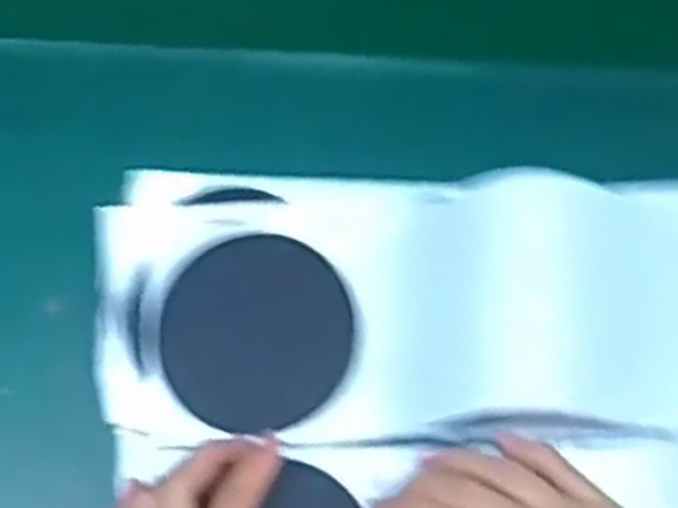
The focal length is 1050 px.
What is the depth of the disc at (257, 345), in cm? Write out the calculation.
Opposite edges: (257, 232), (257, 434)
Physical size ≈ 9.4 cm
Apparent size = 434 − 232 = 202 px
Depth = focal length × physical size ÷ apparent size = 1050 × 9.4 ÷ 202 = 48.9 cm
